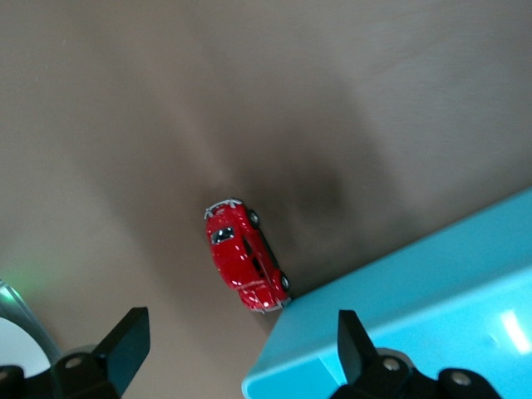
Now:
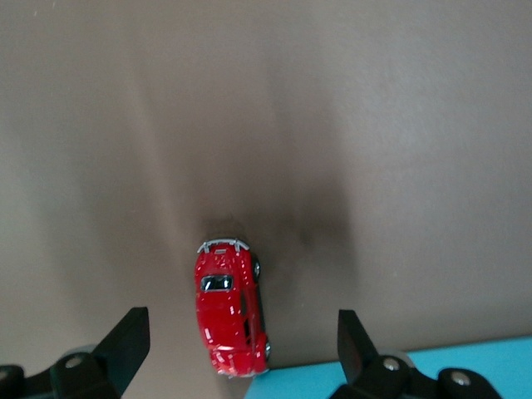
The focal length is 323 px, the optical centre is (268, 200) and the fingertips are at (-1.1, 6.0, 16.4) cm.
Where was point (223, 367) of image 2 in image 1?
[252, 304]
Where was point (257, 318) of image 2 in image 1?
[266, 257]
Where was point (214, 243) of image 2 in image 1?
[214, 207]
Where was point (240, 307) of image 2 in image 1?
[246, 249]
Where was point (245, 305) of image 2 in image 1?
[249, 246]
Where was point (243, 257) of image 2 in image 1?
[238, 210]
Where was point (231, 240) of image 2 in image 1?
[226, 200]
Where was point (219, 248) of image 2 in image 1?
[218, 210]
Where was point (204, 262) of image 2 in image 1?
[210, 224]
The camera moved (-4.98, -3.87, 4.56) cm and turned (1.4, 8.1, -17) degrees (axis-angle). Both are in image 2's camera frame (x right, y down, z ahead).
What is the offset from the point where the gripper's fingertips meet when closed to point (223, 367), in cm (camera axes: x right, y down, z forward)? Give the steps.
Match in image 1: (252, 304)
Lens distortion: small
With the camera's turn undone = (252, 304) rotated by (-1.4, -8.1, 17) degrees = (174, 299)
Shift in y = 299 − 367 = -68 px
Pixels from centre = 299 − 200 = 99 px
Depth = (focal length × move down − pixels from centre × move ahead) ÷ shift = (323 × (-3.87) − 99 × 4.56) ÷ (-68) = (-1250.01 − 451.44) ÷ (-68) = -1701.45 ÷ (-68) = 25.0 cm
Right of the camera ≈ -3.5 cm
Down from the camera ≈ 13.1 cm
Offset = (right, down, depth) − fingertips = (-3.5, 13.1, 25.0) − (-1.1, 6.0, 16.4) = (-2.4, 7.1, 8.6) cm
Between the fingers? no
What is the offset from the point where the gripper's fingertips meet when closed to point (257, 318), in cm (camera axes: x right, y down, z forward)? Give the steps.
Match in image 1: (266, 257)
Lens distortion: small
With the camera's turn undone = (266, 257) rotated by (-1.4, -8.1, 17) degrees = (202, 256)
Shift in y = 256 − 318 = -62 px
Pixels from centre = 256 − 200 = 56 px
Depth = (focal length × move down − pixels from centre × move ahead) ÷ shift = (323 × (-3.87) − 56 × 4.56) ÷ (-62) = (-1250.01 − 255.36) ÷ (-62) = -1505.37 ÷ (-62) = 24.3 cm
Right of the camera = (x − centre x) × depth ÷ focal length = (257 − 268) × 24.3 ÷ 323 = -0.8 cm
Down from the camera = (y − centre y) × depth ÷ focal length = (318 − 200) × 24.3 ÷ 323 = 8.9 cm
Offset = (right, down, depth) − fingertips = (-0.8, 8.9, 24.3) − (-1.1, 6.0, 16.4) = (0.3, 2.9, 7.9) cm
Between the fingers? no
